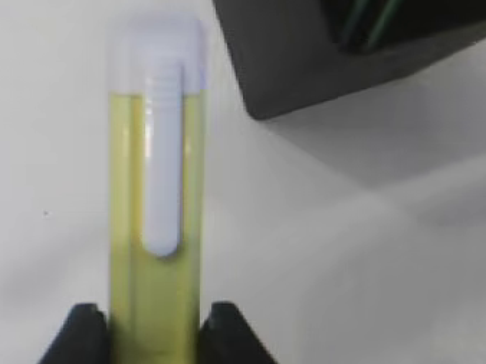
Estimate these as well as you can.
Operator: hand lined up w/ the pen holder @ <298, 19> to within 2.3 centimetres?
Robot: Nope.
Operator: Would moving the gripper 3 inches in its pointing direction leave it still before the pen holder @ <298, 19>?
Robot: Yep.
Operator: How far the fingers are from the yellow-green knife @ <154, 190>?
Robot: ~1.1 inches.
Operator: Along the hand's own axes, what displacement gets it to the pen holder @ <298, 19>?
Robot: 1.7 inches to the right, 1.2 inches up, 3.9 inches forward.
